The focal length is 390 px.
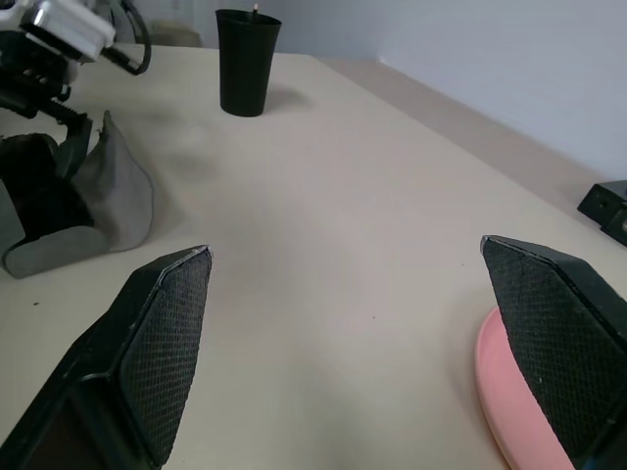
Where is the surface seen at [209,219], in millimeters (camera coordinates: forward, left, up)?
(328, 86, 13)

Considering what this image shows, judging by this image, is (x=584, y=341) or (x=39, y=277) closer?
(x=584, y=341)

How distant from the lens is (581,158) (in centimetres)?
58.1

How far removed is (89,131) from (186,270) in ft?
0.868

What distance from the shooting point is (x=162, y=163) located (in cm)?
38.7

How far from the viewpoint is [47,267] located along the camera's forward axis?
0.252m

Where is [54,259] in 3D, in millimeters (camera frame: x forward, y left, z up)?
(252, 169, -17)

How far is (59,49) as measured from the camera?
258 mm

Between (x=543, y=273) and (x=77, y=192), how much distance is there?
312mm

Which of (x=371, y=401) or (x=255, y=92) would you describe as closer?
(x=371, y=401)

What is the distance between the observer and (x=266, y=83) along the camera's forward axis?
20.07 inches

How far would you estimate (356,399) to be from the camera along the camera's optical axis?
8.74 inches

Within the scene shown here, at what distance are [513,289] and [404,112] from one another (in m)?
0.636

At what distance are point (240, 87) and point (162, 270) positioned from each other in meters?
0.453

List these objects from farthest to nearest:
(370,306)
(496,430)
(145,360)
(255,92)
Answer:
(255,92) > (370,306) > (496,430) > (145,360)

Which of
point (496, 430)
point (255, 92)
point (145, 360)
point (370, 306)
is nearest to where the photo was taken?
point (145, 360)

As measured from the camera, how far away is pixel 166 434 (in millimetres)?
70

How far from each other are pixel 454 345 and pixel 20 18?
0.358 meters

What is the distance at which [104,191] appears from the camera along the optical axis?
0.301 m

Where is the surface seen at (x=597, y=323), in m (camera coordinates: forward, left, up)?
(0.062, -0.046, -0.014)

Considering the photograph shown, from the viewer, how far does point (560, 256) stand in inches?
3.03

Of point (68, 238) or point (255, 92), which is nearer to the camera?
point (68, 238)

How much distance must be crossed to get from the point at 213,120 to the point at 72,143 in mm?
233
